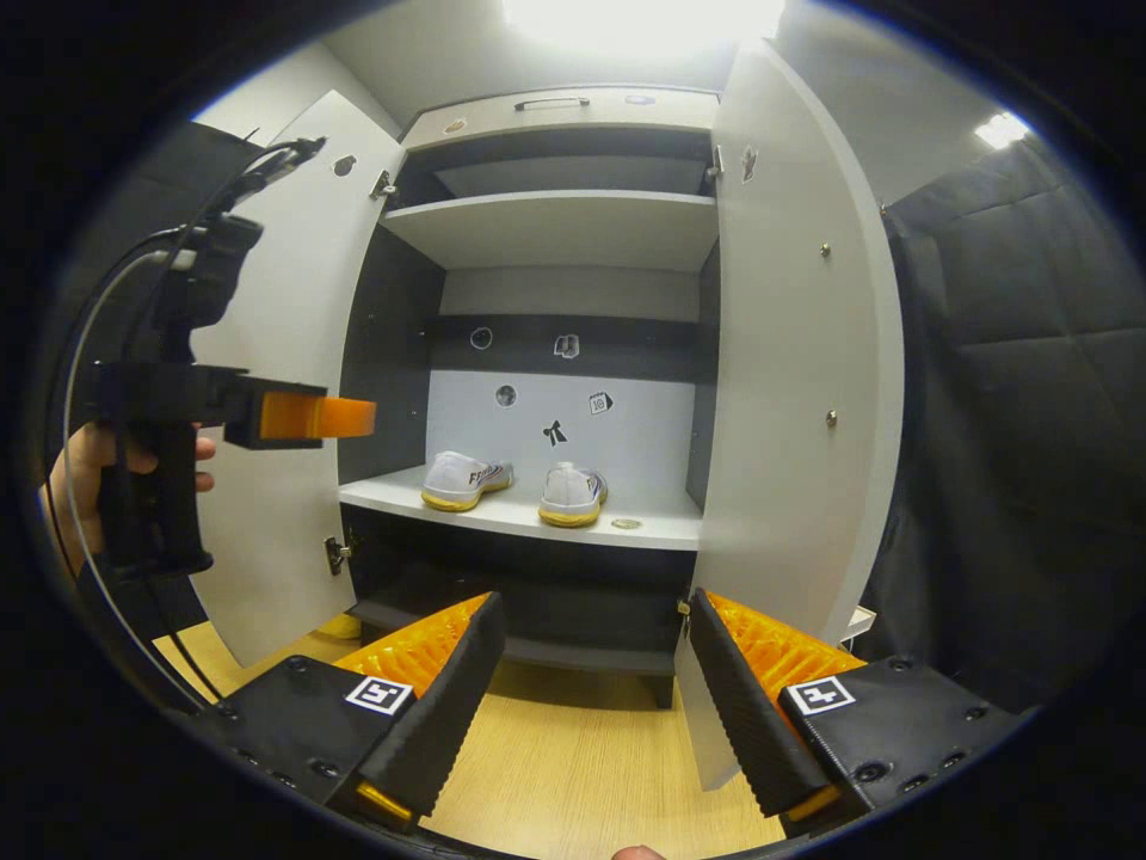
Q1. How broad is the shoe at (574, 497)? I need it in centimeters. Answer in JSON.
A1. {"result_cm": 6.5}

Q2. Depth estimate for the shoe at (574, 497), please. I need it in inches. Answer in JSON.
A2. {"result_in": 15.9}

